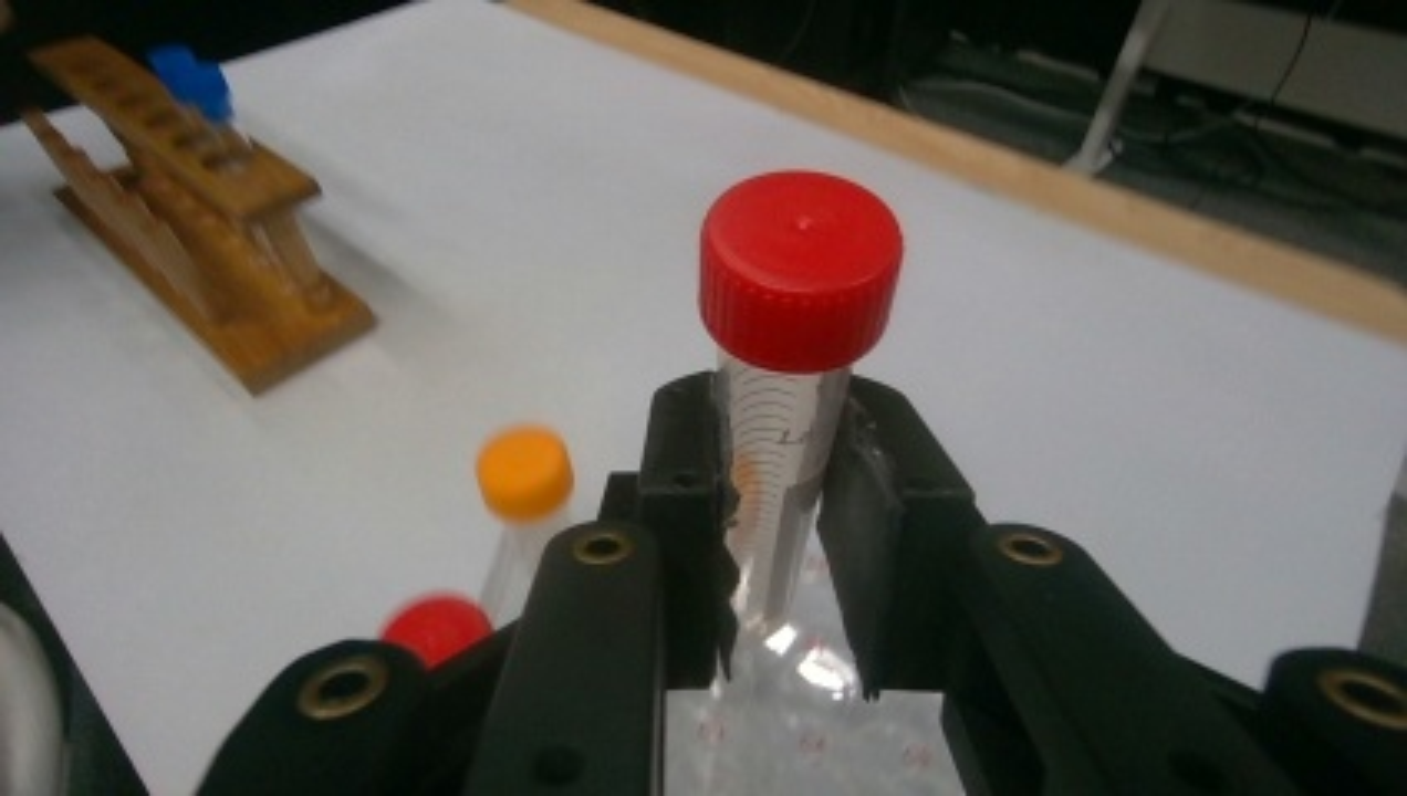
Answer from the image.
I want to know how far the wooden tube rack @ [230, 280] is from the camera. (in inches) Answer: In camera coordinates, the wooden tube rack @ [230, 280] has a depth of 14.8 inches.
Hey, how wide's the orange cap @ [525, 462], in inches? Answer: A grasp on the orange cap @ [525, 462] requires a jaw opening of about 0.8 inches.
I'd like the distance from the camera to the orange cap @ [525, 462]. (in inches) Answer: The orange cap @ [525, 462] lies at roughly 6.3 inches from the camera.
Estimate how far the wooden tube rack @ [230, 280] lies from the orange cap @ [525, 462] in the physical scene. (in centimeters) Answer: Going straight from the orange cap @ [525, 462] to the wooden tube rack @ [230, 280] covers 31.0 centimeters.
